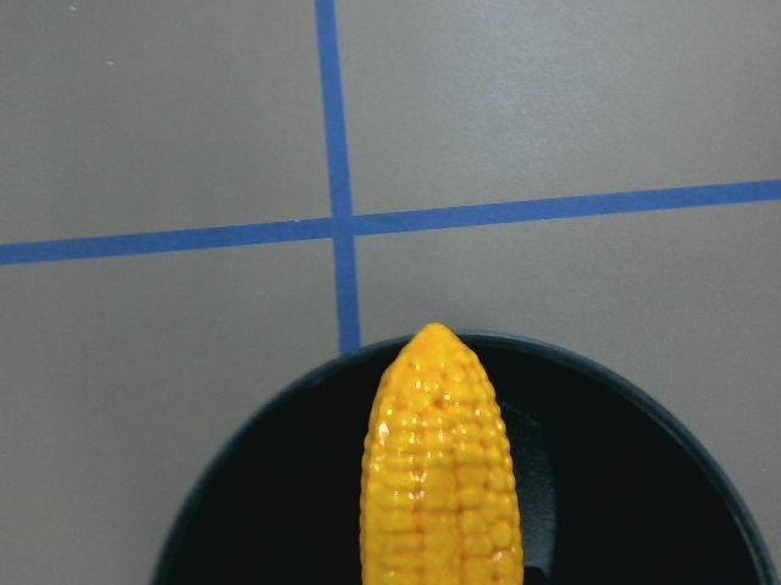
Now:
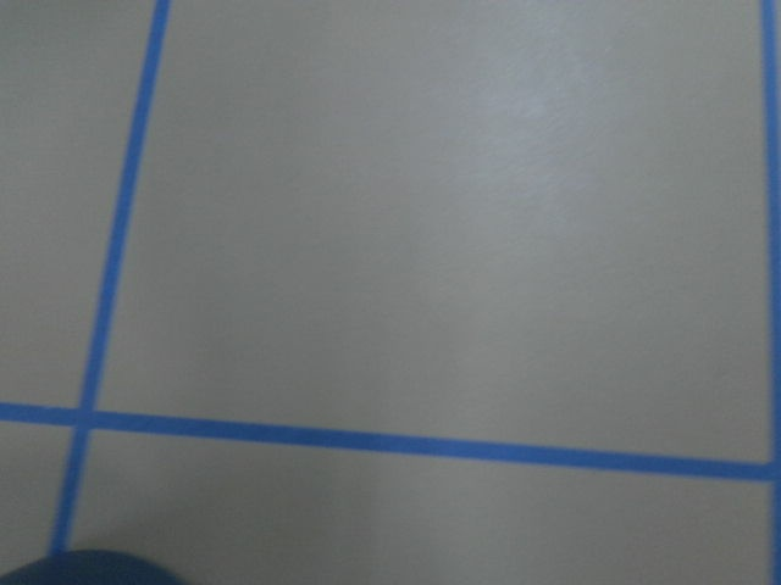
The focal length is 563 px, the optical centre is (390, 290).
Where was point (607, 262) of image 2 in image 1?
out of view
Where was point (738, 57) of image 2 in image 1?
out of view
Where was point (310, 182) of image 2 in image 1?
out of view
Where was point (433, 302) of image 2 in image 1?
[720, 39]
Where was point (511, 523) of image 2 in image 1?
out of view
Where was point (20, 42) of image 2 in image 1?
out of view
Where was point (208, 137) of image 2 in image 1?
out of view
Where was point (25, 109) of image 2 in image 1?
out of view
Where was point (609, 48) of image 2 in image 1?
out of view
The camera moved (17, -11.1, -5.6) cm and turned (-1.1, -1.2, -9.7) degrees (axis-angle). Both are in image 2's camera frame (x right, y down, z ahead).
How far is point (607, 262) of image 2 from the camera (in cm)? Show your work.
Match in image 1: out of view, so can't triangulate
Depth ≈ 34.3 cm
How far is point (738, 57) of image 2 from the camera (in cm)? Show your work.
Match in image 1: out of view, so can't triangulate
Depth ≈ 37.0 cm
